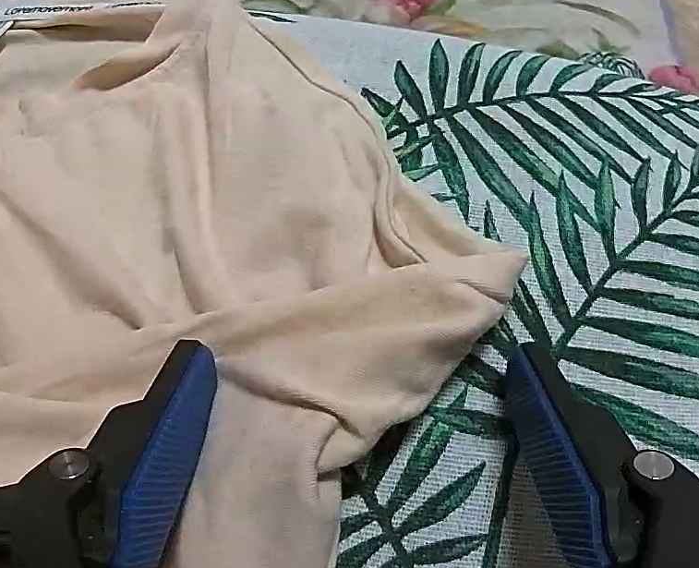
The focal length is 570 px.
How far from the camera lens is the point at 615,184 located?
0.486ft

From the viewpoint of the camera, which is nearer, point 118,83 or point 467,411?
point 467,411

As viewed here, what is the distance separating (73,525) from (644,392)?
11.3 cm

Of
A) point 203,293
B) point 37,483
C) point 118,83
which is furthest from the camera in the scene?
point 118,83

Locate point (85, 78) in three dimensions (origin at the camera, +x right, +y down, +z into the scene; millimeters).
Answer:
(-87, -65, 167)

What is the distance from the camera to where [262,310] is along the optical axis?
0.116 metres

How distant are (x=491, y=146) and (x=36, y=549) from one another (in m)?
0.142

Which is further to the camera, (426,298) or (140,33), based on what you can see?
(140,33)

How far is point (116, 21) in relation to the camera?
0.596ft

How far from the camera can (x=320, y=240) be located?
13.0 cm

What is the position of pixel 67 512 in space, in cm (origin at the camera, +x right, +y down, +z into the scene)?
(-3.8, 3.2, 6.9)

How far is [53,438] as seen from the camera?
10.4cm

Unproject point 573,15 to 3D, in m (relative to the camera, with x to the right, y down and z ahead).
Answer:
(0.255, -0.297, 0.568)

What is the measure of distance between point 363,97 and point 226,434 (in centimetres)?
10.4

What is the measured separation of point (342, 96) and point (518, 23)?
0.486 metres

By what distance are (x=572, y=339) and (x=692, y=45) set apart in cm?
62.5

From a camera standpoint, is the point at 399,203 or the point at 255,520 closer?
the point at 255,520

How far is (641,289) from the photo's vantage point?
0.131 metres

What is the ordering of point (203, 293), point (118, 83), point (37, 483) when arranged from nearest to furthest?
point (37, 483), point (203, 293), point (118, 83)

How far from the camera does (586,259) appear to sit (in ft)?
0.444

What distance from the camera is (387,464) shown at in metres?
0.111

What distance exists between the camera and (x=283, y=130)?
0.144m
